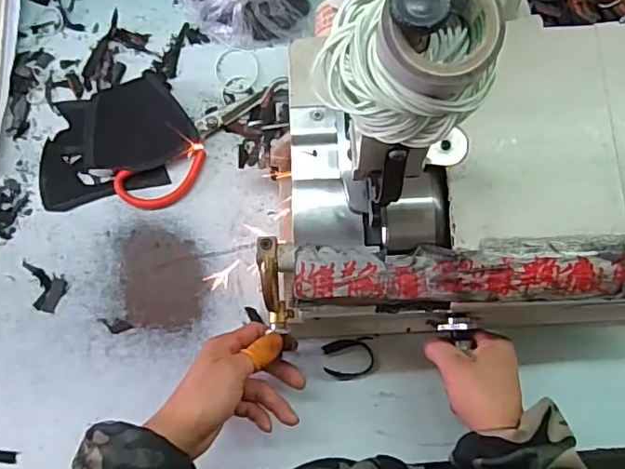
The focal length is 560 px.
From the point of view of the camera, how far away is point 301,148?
433 millimetres

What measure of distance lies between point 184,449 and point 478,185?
29.8cm

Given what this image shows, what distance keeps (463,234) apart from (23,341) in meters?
0.43

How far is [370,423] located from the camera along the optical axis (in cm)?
52.8

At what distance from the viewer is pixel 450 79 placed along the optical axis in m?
0.21

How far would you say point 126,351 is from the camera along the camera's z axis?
1.816 ft

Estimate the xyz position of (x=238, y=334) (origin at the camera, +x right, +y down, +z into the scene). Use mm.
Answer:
(-63, 87, 500)

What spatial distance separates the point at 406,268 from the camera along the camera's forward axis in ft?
1.35

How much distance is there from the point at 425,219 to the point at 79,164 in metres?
0.37

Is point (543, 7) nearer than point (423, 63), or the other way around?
point (423, 63)

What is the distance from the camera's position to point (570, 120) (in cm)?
42.2

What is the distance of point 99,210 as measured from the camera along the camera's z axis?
1.909 feet

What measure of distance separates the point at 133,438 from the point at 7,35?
1.477 feet

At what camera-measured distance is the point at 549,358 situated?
0.53 m

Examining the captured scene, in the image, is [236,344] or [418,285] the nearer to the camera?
[418,285]

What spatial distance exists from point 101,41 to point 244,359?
383 millimetres

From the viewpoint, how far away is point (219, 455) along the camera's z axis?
1.765 feet

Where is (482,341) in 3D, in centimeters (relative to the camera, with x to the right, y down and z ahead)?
(14.8, 9.2, 48.0)

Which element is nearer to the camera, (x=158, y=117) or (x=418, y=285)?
(x=418, y=285)

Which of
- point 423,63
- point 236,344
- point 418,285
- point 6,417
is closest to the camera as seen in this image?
point 423,63

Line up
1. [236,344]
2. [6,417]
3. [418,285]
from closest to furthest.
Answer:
1. [418,285]
2. [236,344]
3. [6,417]

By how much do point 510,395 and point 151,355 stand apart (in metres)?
0.33

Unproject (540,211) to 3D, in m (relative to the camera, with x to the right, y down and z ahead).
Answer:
(0.173, -0.017, 0.412)
